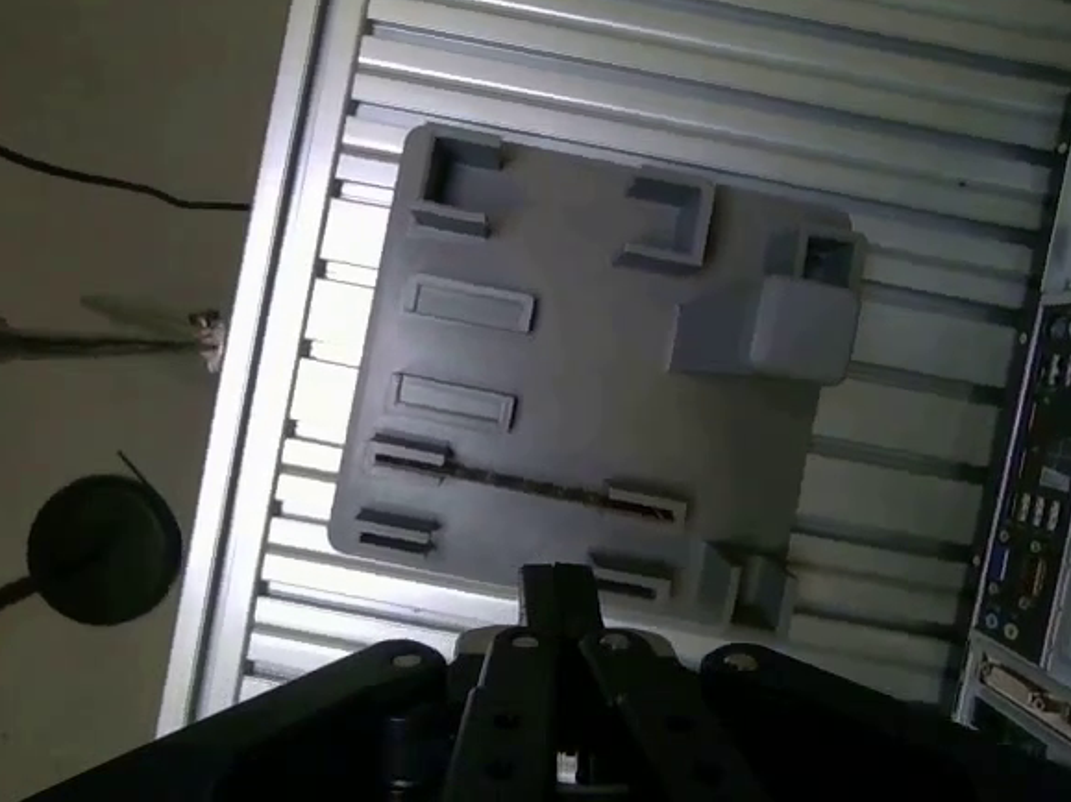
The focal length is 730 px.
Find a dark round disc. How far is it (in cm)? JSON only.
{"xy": [108, 551], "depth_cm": 113.7}
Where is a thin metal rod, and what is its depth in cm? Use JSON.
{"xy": [71, 339], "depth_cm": 54.7}
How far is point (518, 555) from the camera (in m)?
0.346
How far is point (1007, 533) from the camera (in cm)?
33.1
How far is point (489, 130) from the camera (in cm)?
35.5
